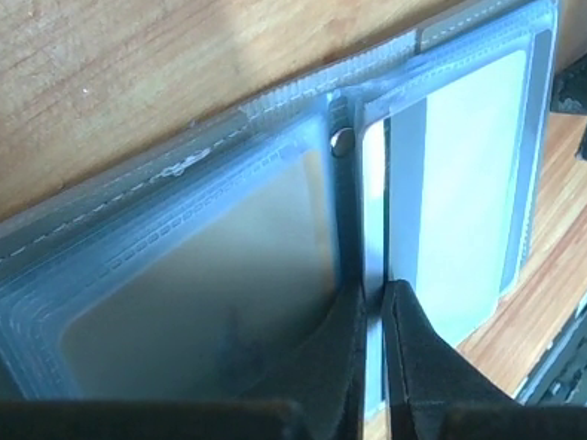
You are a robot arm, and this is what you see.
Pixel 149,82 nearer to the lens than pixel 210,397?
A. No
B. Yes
B
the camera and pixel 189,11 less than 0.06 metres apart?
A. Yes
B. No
B
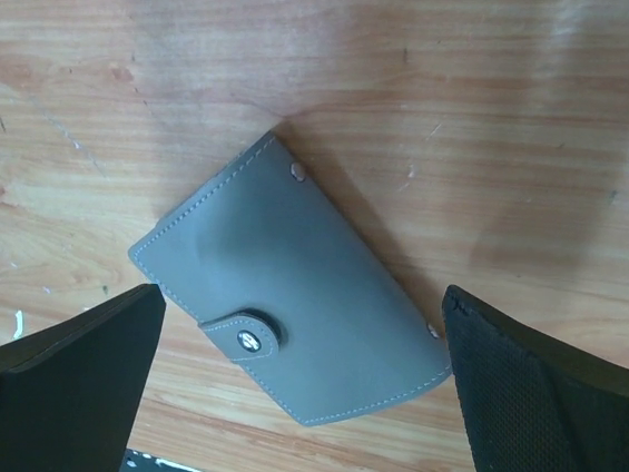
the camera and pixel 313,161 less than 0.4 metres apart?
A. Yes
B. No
A
